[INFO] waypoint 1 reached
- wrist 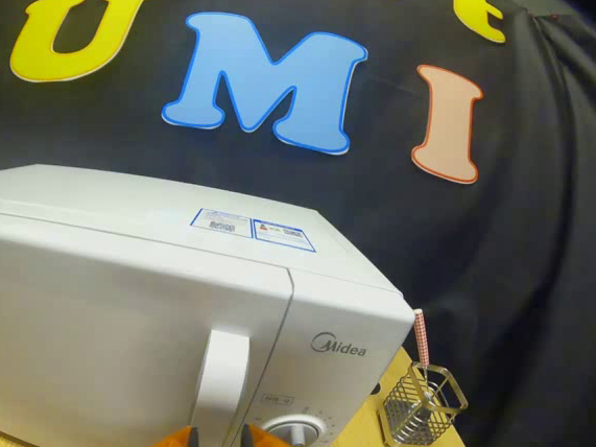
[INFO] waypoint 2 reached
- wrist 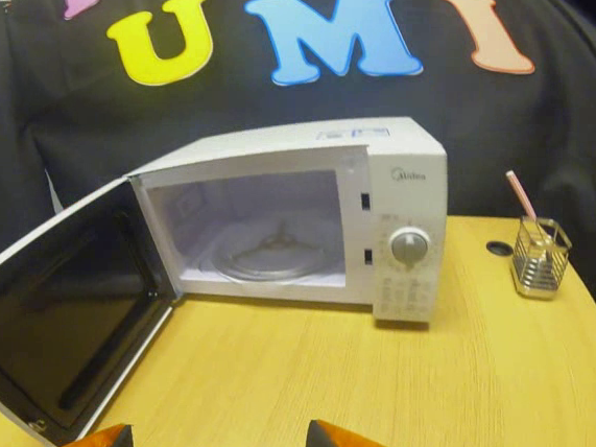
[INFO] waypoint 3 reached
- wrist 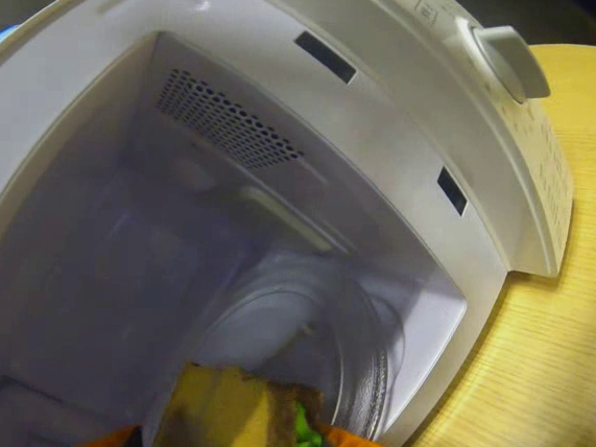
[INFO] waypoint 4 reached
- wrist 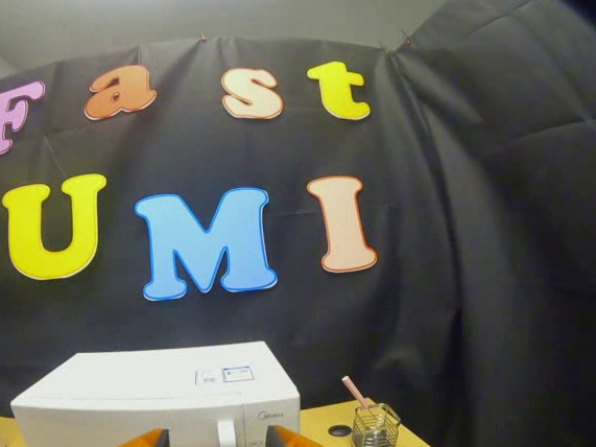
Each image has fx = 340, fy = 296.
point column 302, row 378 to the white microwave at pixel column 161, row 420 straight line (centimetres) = 57.1
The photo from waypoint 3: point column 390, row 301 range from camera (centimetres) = 16.2
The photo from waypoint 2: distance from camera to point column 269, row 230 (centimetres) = 59.8
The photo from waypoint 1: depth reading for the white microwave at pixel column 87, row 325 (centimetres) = 13.3
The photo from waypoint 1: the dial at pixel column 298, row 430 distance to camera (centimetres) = 16.8
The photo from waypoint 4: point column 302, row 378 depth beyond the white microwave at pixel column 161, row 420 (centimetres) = 50.4
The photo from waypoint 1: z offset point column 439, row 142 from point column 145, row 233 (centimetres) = 48.6
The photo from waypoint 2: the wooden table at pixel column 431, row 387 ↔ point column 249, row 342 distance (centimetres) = 23.8
